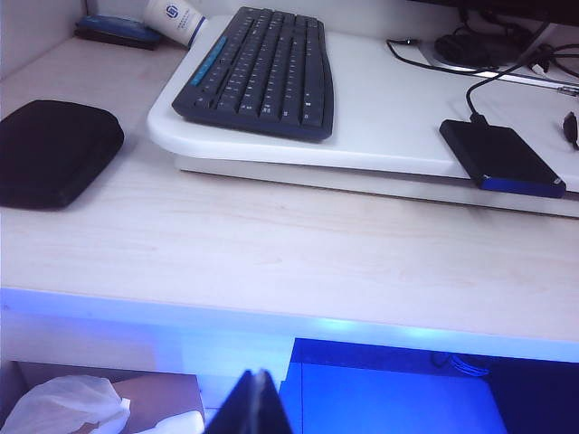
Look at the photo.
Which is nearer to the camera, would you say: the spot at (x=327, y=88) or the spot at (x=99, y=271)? spot at (x=99, y=271)
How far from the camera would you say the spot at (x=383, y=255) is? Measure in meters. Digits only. 0.361
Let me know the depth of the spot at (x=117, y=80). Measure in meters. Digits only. 0.580
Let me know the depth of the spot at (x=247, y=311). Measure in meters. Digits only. 0.292
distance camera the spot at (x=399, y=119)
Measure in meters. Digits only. 0.473
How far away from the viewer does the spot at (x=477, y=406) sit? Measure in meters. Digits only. 1.091
